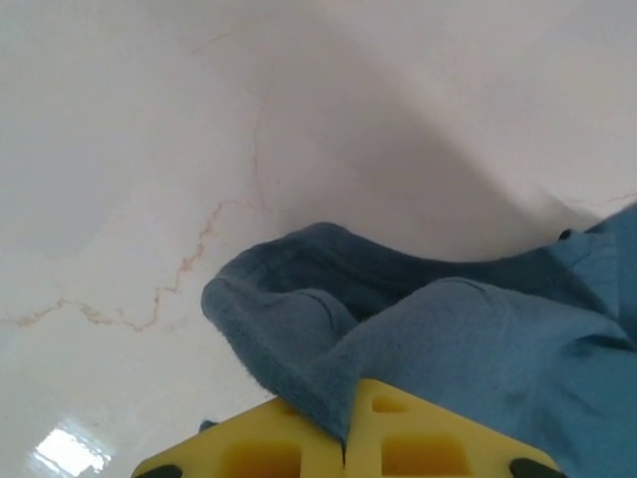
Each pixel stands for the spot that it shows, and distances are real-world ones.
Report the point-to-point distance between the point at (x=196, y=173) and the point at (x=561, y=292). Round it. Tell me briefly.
roughly 23cm

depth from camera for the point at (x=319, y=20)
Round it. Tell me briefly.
Approximately 32cm.

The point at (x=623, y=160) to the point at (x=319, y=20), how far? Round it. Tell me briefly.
About 22cm.

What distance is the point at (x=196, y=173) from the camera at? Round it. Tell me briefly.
Roughly 31cm from the viewpoint.

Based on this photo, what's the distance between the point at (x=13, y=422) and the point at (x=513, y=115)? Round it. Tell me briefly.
Best guess: 34cm.

